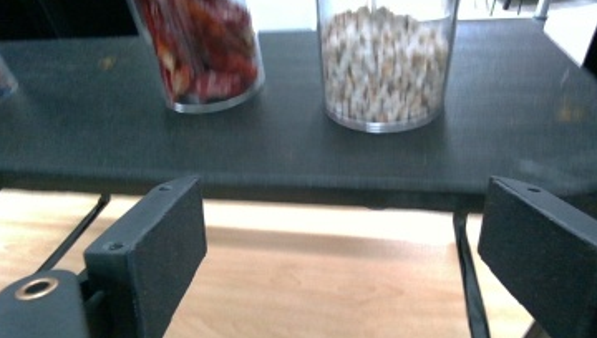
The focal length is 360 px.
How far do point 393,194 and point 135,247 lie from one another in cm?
9.2

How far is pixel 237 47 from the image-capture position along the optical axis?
0.19 meters

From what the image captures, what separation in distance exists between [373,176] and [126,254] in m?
0.09

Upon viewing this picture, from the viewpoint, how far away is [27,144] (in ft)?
0.60

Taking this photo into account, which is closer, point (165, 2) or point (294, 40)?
point (165, 2)

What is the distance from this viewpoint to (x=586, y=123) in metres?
0.15

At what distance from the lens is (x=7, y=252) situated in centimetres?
41.1

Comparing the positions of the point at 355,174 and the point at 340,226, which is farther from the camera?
the point at 340,226

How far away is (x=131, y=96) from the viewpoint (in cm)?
21.9

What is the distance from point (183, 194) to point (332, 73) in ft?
0.32

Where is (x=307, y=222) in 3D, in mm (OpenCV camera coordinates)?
(11, 62, 411)

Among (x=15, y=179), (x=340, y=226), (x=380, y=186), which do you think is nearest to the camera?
(x=380, y=186)

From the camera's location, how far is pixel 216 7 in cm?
17.4

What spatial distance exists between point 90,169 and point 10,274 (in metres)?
0.33

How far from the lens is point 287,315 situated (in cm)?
32.3

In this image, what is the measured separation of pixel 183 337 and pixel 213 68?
0.810 ft

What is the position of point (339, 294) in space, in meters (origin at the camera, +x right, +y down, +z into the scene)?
(0.038, 0.118, 0.334)

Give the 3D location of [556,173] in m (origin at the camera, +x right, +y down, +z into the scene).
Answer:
(0.084, 0.001, 0.113)

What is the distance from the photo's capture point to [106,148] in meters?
0.17

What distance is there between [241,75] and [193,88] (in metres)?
0.03

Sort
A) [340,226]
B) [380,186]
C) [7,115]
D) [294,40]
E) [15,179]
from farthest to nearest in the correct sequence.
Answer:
1. [340,226]
2. [294,40]
3. [7,115]
4. [15,179]
5. [380,186]

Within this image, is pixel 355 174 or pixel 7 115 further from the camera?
pixel 7 115

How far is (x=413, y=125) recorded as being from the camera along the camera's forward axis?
159 mm
